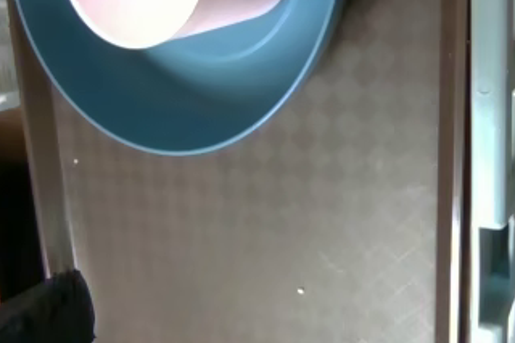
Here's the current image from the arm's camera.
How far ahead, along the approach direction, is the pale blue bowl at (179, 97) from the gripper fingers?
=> Approximately 202 mm.
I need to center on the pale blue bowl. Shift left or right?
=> For the pale blue bowl, it's left.
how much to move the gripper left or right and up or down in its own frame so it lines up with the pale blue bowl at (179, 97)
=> Move the gripper 91 mm left and 39 mm down.
